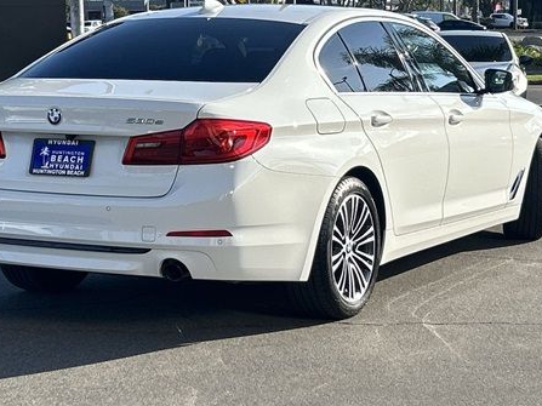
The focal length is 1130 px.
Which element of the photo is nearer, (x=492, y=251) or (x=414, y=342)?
(x=414, y=342)

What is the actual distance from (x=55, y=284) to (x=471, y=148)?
8.87 feet

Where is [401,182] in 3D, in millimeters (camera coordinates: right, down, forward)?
(732, -115, 6338)

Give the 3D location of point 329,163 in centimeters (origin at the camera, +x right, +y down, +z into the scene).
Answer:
(29, -20, 562)

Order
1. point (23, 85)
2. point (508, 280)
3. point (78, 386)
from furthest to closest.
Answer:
point (508, 280), point (23, 85), point (78, 386)

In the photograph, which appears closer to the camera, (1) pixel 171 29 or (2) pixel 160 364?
(2) pixel 160 364

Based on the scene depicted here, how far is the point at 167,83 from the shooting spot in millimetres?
5626

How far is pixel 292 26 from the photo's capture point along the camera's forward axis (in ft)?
20.3

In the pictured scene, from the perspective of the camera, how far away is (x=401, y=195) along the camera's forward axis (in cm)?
635

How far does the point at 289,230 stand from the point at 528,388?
51.7 inches

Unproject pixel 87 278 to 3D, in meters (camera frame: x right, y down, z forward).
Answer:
(-1.14, 0.47, 7.01)

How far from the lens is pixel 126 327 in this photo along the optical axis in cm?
579

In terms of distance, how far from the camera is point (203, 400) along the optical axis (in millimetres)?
4661

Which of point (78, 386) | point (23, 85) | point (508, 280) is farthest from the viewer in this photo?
point (508, 280)

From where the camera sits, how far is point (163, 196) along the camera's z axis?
16.9ft

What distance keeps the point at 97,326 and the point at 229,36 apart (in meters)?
1.71

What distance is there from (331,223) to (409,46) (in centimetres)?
178

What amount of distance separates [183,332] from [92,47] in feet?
5.73

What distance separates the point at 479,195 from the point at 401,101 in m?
1.13

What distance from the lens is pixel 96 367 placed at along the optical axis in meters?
5.09

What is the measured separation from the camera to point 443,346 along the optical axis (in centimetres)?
553

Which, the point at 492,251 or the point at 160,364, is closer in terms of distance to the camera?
the point at 160,364

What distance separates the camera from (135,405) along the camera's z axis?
4.59m
